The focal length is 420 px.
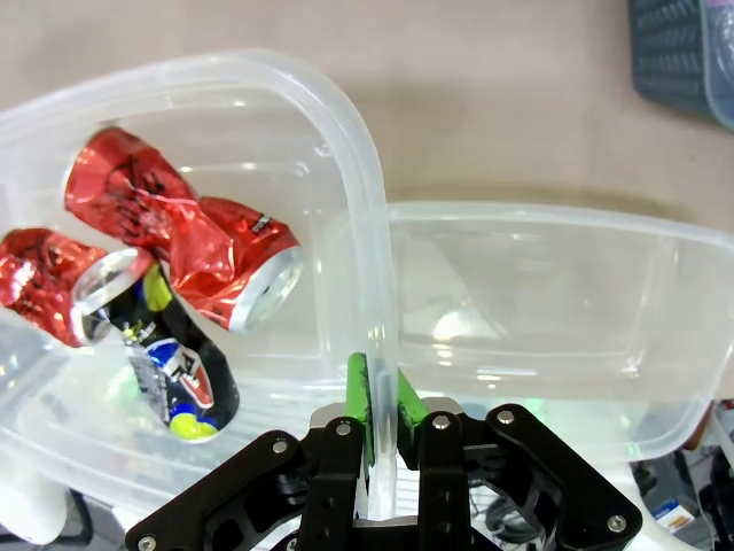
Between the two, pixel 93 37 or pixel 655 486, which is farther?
pixel 655 486

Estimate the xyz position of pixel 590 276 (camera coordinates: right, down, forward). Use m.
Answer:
(0.198, -0.007, 0.336)

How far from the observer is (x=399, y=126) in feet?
1.023

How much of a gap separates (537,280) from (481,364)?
0.330 feet

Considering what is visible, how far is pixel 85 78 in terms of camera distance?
324mm

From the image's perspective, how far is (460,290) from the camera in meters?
0.362

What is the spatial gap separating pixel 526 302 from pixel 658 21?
26.4 centimetres

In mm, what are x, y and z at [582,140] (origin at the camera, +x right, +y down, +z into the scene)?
(171, -115, 290)

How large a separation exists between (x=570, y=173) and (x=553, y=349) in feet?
0.551

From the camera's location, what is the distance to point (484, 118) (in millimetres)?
298

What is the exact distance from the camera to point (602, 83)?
26.7cm

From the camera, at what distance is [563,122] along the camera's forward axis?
28.7 cm

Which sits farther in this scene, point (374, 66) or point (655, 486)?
point (655, 486)

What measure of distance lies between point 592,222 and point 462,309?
5.49 inches

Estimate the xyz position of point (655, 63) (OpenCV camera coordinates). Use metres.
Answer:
(0.210, -0.161, 0.222)

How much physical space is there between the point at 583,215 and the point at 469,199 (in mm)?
99

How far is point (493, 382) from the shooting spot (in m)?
0.399

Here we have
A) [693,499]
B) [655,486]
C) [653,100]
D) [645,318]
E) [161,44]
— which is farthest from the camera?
[655,486]

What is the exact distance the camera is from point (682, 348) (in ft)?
1.132

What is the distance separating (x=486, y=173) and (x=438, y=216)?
0.174 feet

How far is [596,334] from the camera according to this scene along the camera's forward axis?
35.8cm

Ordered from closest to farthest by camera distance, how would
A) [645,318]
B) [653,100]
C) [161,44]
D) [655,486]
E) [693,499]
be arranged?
[653,100], [161,44], [645,318], [693,499], [655,486]

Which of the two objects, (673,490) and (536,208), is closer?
(536,208)
